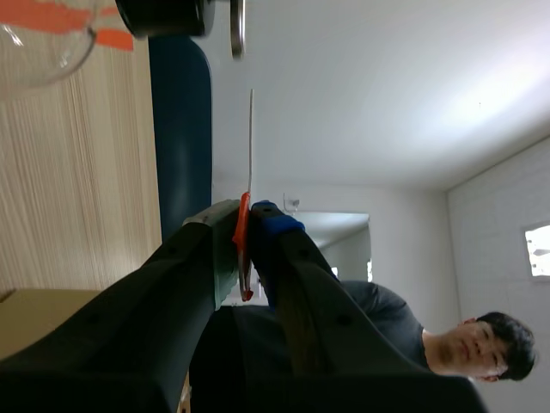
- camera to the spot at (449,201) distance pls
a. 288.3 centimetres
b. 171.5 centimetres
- a
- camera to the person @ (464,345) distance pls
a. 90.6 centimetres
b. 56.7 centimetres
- a
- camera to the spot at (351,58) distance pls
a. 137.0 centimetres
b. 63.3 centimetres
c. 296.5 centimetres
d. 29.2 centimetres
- a
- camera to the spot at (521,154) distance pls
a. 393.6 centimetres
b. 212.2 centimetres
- b
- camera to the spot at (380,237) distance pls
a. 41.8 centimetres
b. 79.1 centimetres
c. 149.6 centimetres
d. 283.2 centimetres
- d
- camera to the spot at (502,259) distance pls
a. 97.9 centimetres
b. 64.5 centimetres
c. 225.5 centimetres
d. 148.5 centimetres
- c
